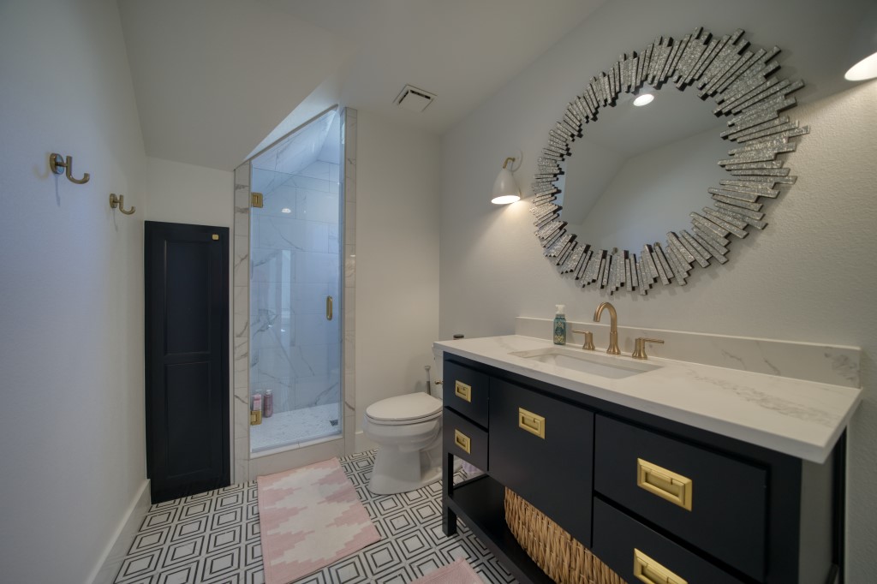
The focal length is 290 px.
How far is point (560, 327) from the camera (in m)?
1.357
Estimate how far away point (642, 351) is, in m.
1.045
